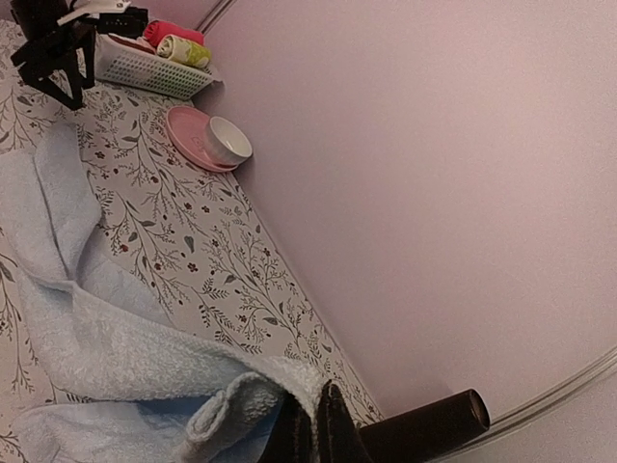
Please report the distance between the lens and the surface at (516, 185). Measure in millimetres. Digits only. 472
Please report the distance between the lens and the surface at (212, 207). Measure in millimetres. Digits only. 586
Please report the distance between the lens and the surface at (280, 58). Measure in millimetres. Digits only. 678
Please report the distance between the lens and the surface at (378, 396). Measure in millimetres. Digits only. 597
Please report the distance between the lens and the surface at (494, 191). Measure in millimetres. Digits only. 492
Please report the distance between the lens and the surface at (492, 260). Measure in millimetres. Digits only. 498
